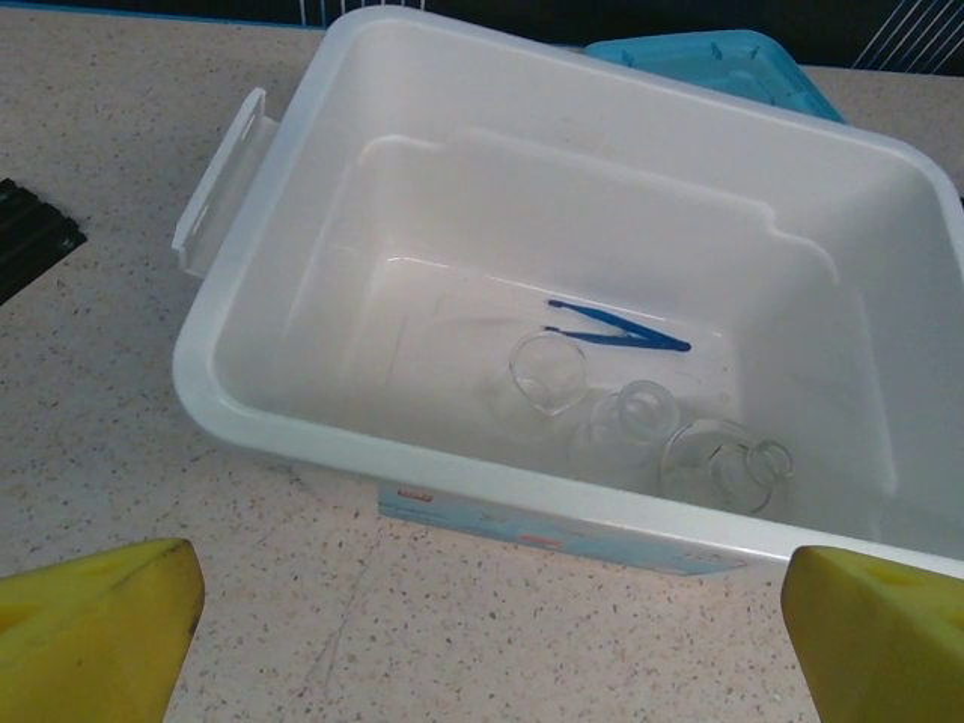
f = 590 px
**If the gripper moves 60 cm in the direction it points, is it still short of the blue tweezers, or not?
A. No B. Yes**
A. No

**Find the depth of the white bin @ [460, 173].
A. 53 cm B. 24 cm C. 36 cm**
C. 36 cm

**Please state the horizontal and vertical adjustment that aligns the gripper's axis with the white bin.
A. left 2 cm, up 1 cm B. right 2 cm, up 1 cm**
A. left 2 cm, up 1 cm

